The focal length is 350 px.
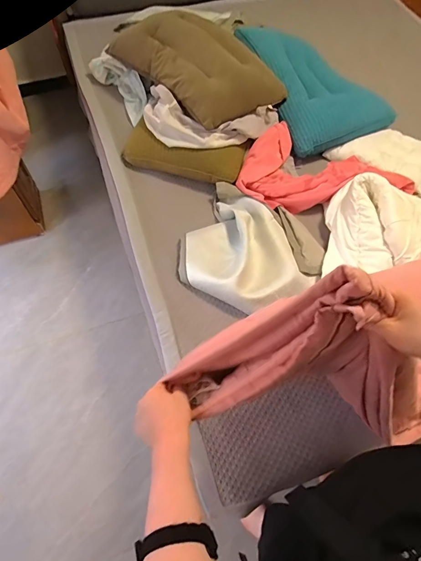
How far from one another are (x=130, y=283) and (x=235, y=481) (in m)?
1.042

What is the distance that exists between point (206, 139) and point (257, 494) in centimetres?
103.1

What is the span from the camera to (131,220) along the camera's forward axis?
46.16 inches

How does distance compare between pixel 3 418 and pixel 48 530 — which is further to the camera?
pixel 3 418

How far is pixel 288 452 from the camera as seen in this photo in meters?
0.865

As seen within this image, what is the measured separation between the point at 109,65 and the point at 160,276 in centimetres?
98.8

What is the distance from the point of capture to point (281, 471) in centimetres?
84.2

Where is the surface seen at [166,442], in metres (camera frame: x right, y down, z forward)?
(-0.062, 0.227, 0.495)

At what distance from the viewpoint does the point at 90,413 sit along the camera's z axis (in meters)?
1.322

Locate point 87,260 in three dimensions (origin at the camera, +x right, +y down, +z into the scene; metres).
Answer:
(-0.571, -0.094, 1.645)

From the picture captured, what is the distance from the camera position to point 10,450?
4.257ft

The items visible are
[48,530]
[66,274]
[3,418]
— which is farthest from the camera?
[66,274]

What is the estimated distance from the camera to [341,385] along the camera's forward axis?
2.358 ft

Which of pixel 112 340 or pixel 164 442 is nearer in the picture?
pixel 164 442

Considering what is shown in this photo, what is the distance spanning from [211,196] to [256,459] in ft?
2.719

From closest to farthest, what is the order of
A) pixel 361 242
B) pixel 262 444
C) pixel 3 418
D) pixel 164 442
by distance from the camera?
pixel 164 442 < pixel 262 444 < pixel 361 242 < pixel 3 418

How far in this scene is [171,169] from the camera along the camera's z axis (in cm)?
123.9

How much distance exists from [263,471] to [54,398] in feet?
2.927

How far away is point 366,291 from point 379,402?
0.822 feet

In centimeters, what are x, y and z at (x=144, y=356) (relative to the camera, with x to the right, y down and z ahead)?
(-28.1, 32.1, 149.6)

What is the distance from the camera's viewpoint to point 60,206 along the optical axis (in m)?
1.852

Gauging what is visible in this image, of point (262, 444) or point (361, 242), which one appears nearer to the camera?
point (262, 444)

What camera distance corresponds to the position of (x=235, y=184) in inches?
47.81
